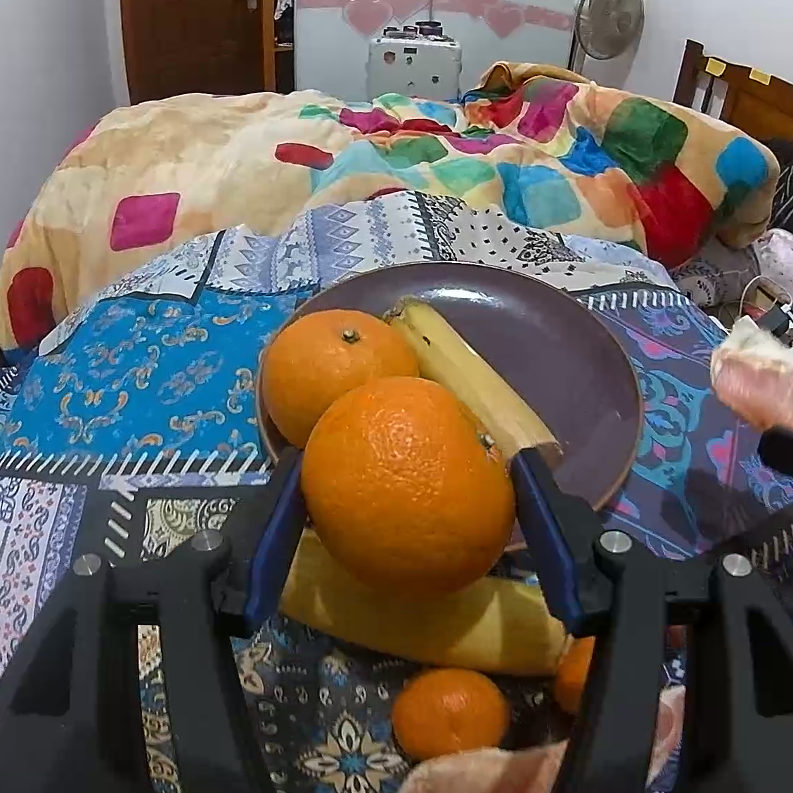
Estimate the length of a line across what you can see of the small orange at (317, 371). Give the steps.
True size ≈ 6.1 cm
Edge pixels: (264, 405), (390, 327)
Apparent size = √((390 − 264)² + (405 − 327)²) = 148 px
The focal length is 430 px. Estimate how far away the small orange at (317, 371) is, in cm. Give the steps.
Depth = focal length × true size ÷ apparent size = 430 × 6.1 ÷ 148 = 17.7 cm
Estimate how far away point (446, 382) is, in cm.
18.4
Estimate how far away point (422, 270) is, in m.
0.284
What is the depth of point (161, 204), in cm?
43.8
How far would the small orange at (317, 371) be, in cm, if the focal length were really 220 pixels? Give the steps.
Depth = focal length × true size ÷ apparent size = 220 × 6.1 ÷ 148 = 9.1 cm
